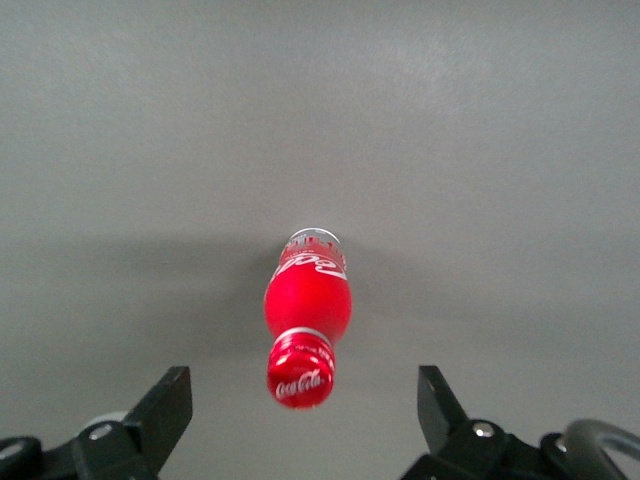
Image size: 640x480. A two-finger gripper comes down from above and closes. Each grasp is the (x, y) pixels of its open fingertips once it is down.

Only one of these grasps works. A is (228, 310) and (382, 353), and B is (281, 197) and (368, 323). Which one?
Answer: A

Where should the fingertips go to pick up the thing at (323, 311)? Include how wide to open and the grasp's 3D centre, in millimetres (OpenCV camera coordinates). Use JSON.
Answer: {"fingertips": [[248, 322], [362, 327]], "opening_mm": 49, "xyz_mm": [-8, 36, 165]}

